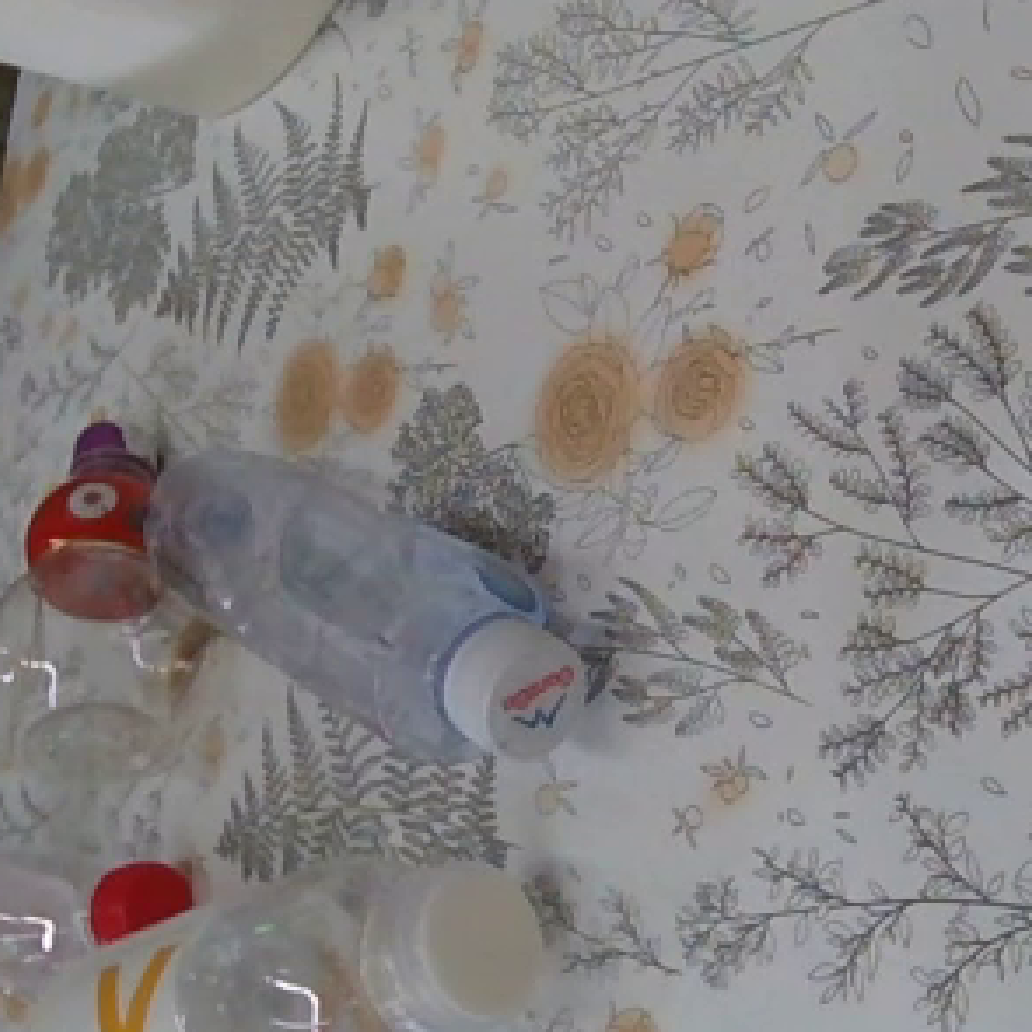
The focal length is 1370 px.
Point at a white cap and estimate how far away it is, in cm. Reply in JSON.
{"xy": [516, 683], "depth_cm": 32.3}
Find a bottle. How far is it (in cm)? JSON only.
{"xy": [295, 1005], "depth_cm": 34.2}
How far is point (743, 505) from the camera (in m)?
0.329
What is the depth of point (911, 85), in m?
0.311
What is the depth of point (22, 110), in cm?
74.1
